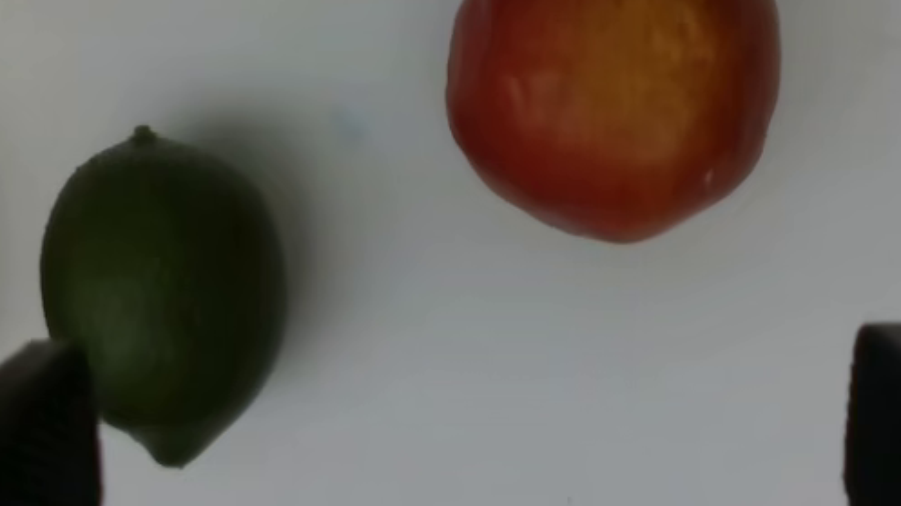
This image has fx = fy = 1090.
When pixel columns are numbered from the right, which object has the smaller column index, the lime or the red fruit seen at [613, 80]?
the red fruit
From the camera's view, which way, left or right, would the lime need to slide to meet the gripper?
right
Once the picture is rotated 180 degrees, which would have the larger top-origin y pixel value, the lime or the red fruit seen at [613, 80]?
the red fruit
